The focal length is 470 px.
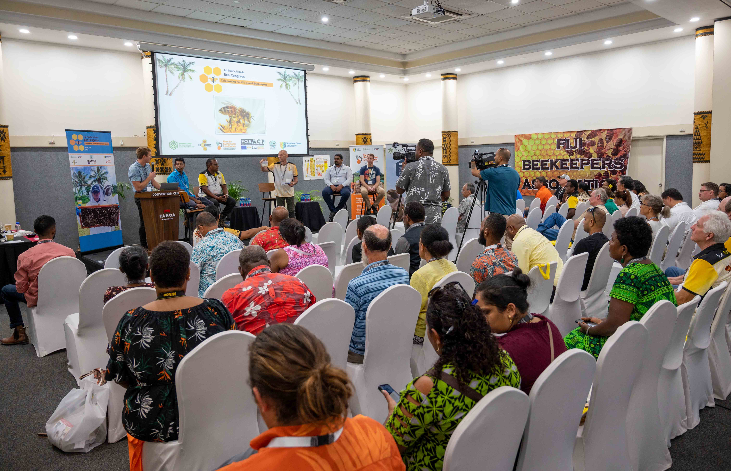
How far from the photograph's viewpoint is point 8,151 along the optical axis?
7980mm

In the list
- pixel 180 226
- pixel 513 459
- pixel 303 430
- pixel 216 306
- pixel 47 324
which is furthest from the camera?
pixel 180 226

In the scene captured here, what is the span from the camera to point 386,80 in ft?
46.5

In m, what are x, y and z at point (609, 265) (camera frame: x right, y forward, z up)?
(2.00, 3.84, -0.25)

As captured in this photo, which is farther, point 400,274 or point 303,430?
point 400,274

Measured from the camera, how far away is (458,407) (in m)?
1.41

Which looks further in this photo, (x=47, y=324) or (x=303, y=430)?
(x=47, y=324)

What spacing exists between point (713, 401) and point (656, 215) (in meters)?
2.67

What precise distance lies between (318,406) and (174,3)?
360 inches

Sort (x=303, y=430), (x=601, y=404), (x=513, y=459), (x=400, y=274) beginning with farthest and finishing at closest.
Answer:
(x=400, y=274), (x=601, y=404), (x=513, y=459), (x=303, y=430)

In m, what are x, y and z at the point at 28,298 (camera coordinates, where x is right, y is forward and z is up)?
(-2.95, 4.09, -0.55)

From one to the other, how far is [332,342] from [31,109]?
9059 mm

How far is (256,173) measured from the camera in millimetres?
11789

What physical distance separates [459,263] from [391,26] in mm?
7604

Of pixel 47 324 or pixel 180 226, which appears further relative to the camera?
pixel 180 226

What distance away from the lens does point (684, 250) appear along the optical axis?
5.21 metres

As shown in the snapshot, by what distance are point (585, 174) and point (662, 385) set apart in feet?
33.0

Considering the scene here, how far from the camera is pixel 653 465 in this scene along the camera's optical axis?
2.36 m

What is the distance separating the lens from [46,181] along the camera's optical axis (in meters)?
8.84

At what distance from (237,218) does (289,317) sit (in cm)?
675

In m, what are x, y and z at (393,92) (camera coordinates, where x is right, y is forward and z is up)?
(0.89, 14.79, 4.51)

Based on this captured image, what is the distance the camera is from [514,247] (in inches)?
149

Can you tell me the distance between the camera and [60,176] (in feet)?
29.6
